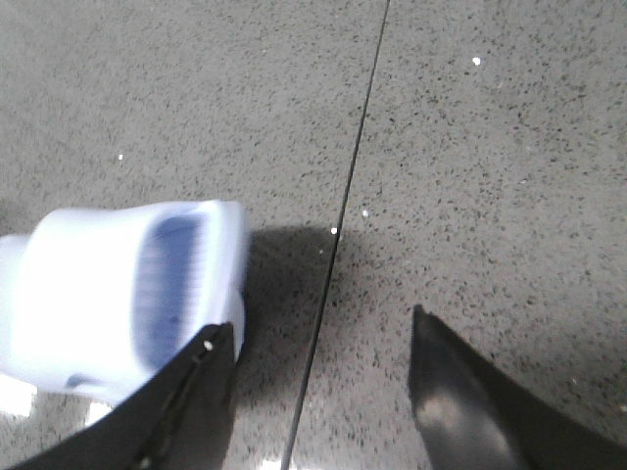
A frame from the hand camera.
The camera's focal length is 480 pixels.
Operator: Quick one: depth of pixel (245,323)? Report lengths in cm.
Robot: 27.8 cm
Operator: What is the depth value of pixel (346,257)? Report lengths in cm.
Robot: 27.1 cm
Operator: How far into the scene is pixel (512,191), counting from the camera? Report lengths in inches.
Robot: 9.7 in
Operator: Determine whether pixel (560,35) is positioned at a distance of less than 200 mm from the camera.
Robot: no
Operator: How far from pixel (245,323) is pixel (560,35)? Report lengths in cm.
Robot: 24.1 cm
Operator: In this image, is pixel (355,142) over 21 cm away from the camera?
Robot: yes
